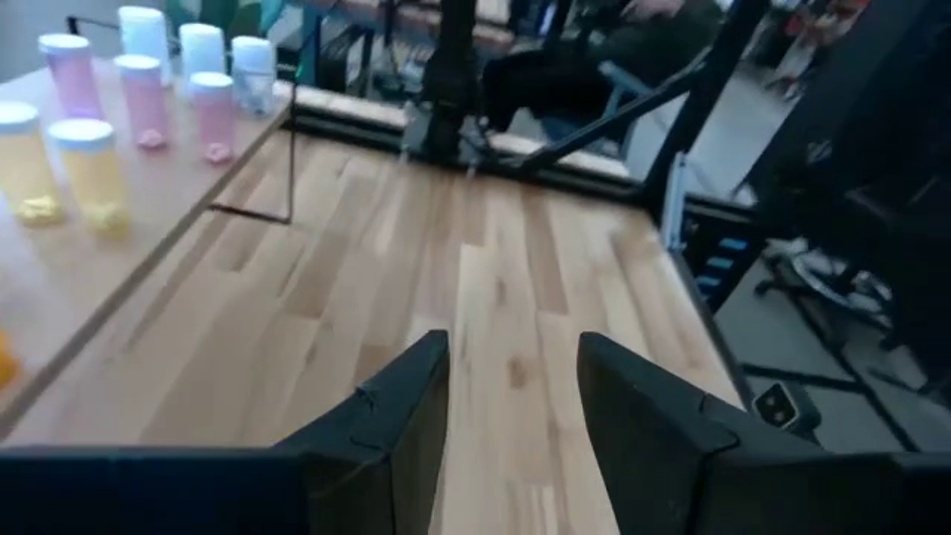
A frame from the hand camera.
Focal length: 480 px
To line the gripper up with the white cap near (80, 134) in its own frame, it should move 21.4 cm left and 3.8 cm up.
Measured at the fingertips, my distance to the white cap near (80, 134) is 26.8 cm.
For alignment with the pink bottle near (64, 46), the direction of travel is left.
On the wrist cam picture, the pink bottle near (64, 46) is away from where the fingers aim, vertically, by 8.8 cm up.
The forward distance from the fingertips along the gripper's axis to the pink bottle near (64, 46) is 25.3 cm.
